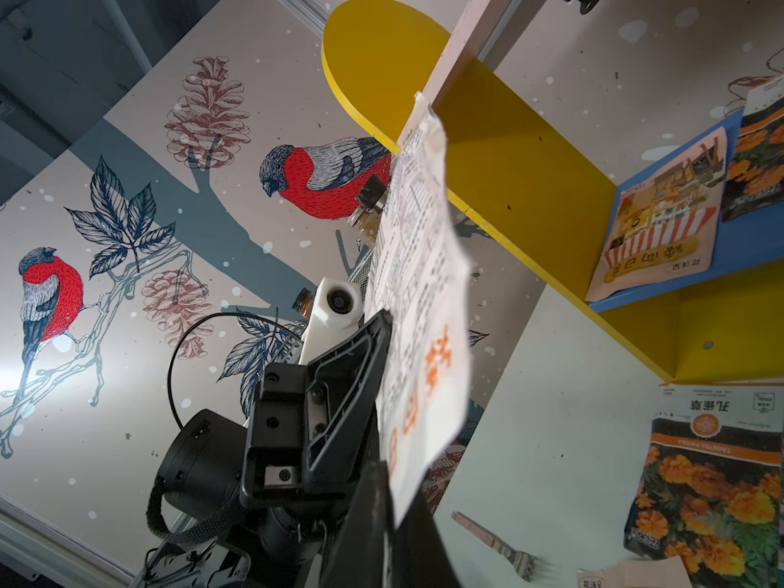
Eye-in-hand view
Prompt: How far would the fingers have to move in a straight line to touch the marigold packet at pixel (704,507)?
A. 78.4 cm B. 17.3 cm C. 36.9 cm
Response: C

